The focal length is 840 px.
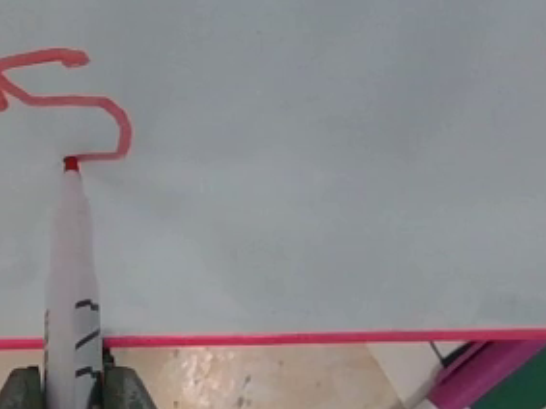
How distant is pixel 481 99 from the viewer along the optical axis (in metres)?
0.18

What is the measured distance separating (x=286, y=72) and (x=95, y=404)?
0.08 meters

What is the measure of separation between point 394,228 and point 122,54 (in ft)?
0.30

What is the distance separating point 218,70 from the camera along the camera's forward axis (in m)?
0.16

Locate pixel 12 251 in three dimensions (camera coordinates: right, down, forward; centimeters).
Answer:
(-6.4, 1.1, 19.9)

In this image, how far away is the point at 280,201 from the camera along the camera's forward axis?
19.9 cm

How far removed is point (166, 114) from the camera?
169mm

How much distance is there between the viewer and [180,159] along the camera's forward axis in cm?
18.1

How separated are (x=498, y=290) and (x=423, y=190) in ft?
0.20

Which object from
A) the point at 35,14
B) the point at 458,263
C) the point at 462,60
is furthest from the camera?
the point at 458,263

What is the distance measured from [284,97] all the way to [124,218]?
0.165 ft

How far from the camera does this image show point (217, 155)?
18.2 cm

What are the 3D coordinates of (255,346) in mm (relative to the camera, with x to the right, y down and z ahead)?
(-7, 48, 283)

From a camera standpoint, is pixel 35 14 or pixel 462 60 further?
pixel 462 60

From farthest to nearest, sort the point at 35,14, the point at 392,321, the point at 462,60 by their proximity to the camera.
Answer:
the point at 392,321 → the point at 462,60 → the point at 35,14

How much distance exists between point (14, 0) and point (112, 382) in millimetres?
67

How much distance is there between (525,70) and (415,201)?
43 mm

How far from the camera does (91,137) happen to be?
0.561ft

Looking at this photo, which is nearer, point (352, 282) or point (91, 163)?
point (91, 163)

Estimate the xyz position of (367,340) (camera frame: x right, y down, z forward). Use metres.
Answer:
(0.028, 0.043, 0.271)

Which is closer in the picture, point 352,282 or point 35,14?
point 35,14

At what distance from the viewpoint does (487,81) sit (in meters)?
0.18

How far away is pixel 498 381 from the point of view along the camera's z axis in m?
0.29
